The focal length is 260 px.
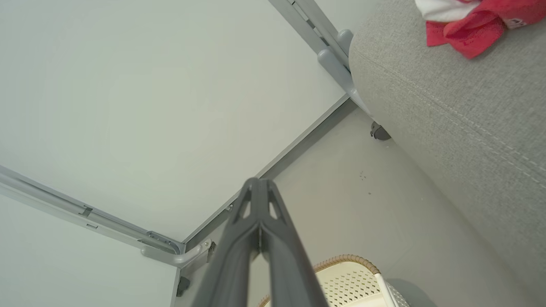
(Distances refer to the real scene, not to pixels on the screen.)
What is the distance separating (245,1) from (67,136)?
679mm

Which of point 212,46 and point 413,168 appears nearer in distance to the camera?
point 413,168

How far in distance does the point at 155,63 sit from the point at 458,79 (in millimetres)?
684

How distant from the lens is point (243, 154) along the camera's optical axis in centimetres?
89.1

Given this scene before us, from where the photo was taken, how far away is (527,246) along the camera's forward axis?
19.8 centimetres

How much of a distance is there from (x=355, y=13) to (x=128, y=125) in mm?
727

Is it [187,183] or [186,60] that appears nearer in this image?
[186,60]

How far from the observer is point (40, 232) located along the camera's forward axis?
707 millimetres

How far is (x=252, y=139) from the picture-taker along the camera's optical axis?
0.862 metres

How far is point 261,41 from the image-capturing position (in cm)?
69.7

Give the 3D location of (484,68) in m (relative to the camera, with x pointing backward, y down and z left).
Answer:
(-0.222, -0.070, -0.175)

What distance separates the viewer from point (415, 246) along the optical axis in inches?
20.09

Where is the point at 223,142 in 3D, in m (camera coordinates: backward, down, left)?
(-0.850, -0.037, 0.168)

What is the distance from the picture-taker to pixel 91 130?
0.753m

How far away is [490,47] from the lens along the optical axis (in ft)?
0.731

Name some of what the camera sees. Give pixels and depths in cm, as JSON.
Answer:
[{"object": "clothing", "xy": [473, 8], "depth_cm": 21.2}]

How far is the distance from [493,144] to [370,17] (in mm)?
290

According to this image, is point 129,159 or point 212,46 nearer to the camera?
point 212,46
